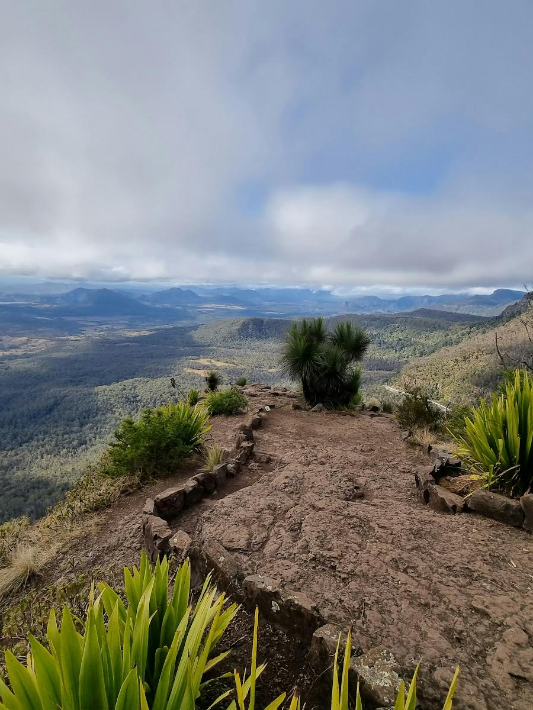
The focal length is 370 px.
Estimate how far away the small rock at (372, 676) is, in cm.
197.7
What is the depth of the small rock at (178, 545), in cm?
348.0
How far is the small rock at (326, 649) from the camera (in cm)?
222.1
